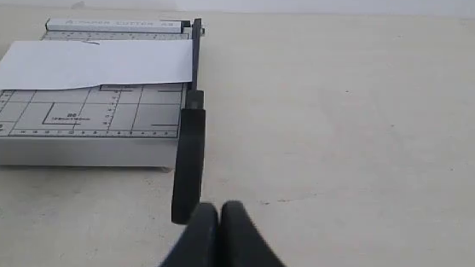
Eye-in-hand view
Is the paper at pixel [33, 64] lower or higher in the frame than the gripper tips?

higher

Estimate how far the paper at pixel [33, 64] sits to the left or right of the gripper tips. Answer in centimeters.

19.3 cm to the left

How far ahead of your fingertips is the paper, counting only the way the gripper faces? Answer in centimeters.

about 33.7 cm

